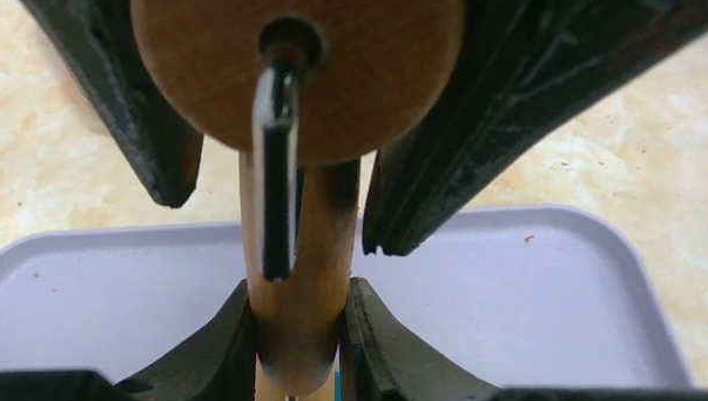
Input: Between the point at (620, 120) and the point at (447, 247), what's closest to the camera? Reply in plain English.
Output: It looks like the point at (447, 247) is nearer.
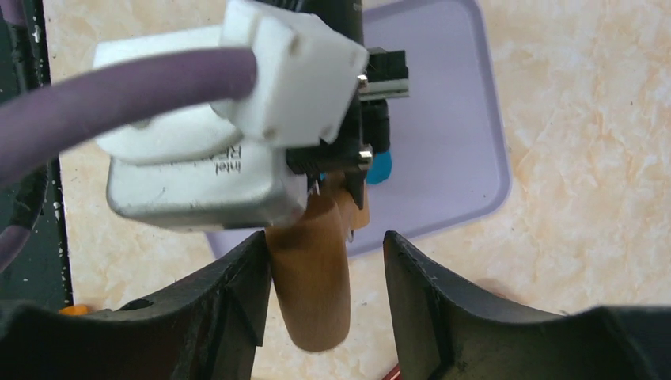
Input: Between the point at (638, 26) and the point at (201, 179), what's closest to the camera? Reply in plain English.
Output: It looks like the point at (201, 179) is nearer.
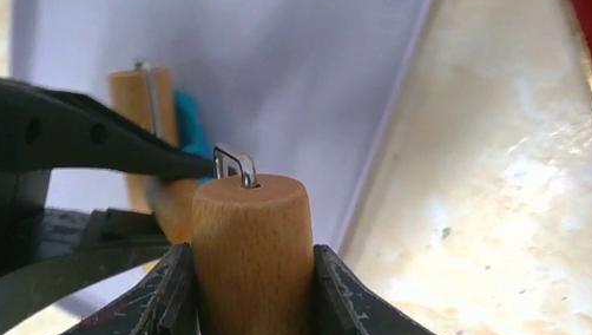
Input: Between the point at (320, 194) and the point at (571, 24), what's closest to the camera? Reply in plain English.
Output: It looks like the point at (571, 24) is nearer.
